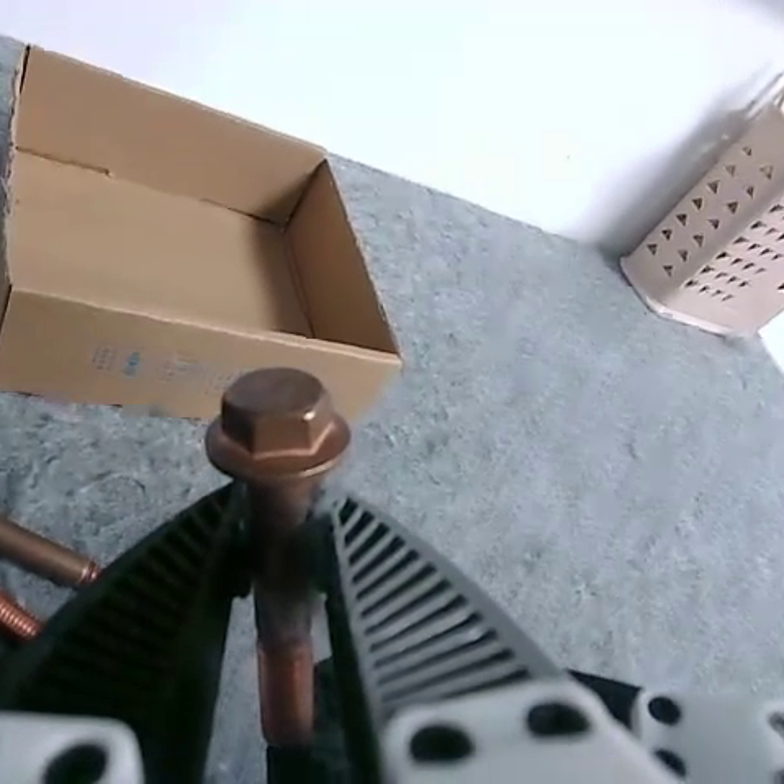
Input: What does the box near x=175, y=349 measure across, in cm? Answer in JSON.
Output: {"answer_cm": 15.8}
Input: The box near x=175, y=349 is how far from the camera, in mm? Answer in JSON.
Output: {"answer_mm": 263}
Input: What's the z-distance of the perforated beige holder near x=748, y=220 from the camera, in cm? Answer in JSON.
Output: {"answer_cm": 55.5}
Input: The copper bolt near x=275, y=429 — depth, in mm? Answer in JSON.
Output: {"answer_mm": 98}
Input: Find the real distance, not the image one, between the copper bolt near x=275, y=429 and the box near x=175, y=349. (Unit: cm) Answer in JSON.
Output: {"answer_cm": 17.1}
